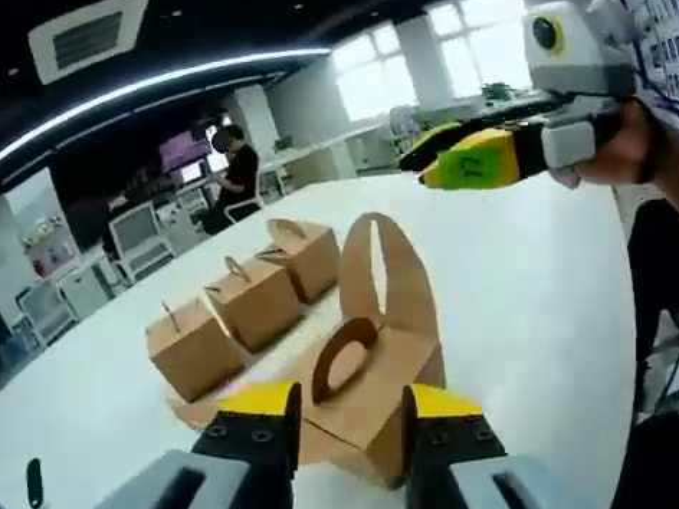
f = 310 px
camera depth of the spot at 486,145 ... 0.128 meters.
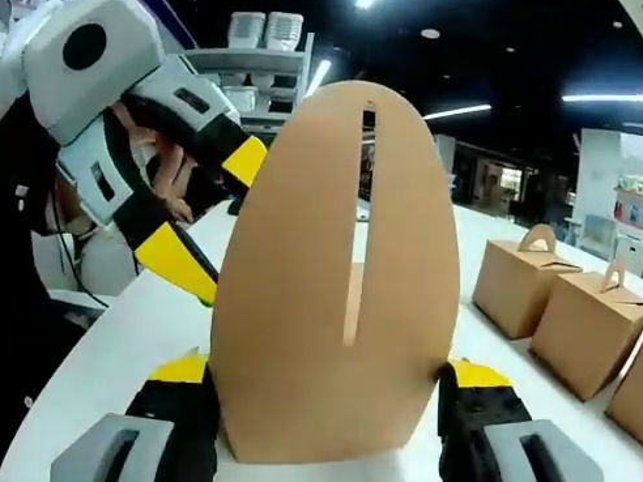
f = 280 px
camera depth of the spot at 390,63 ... 3.469 meters.
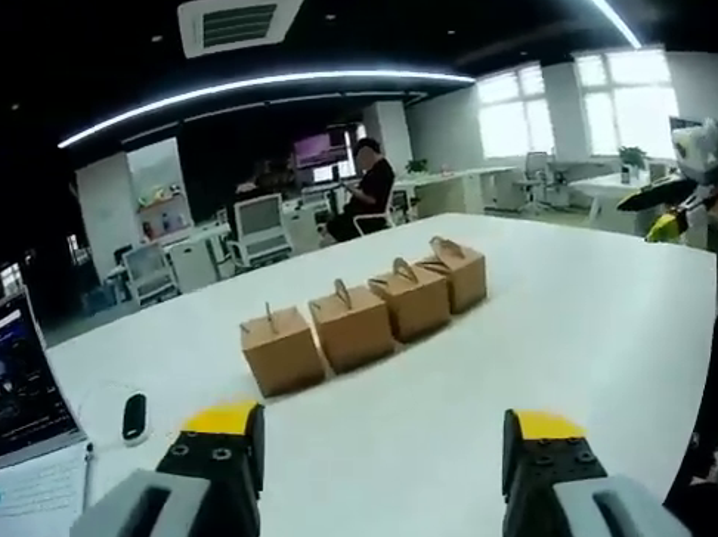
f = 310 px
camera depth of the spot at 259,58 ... 2.780 meters.
